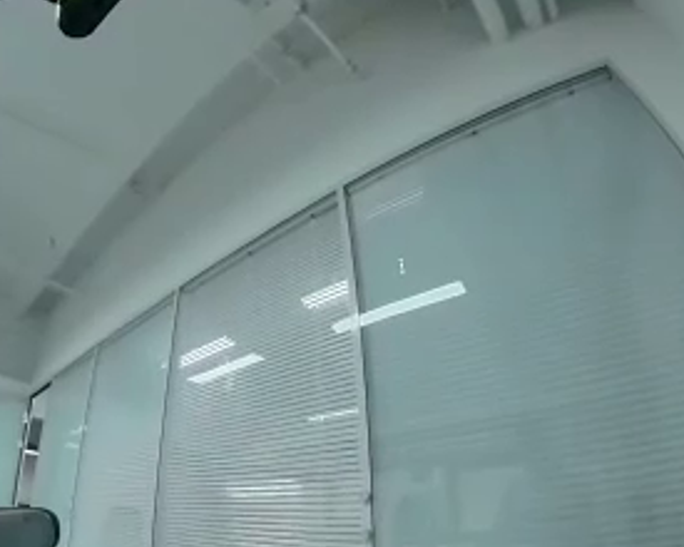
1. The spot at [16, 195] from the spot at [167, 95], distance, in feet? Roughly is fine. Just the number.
6
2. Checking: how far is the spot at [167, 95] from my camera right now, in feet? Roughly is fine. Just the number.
8
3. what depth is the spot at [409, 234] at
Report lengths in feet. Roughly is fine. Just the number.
5
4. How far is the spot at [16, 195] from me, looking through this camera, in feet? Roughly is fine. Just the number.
9
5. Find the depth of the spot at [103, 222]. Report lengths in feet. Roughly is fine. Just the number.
11
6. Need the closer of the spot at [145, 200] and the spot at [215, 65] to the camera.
spot at [215, 65]
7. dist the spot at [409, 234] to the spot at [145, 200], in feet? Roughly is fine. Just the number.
9
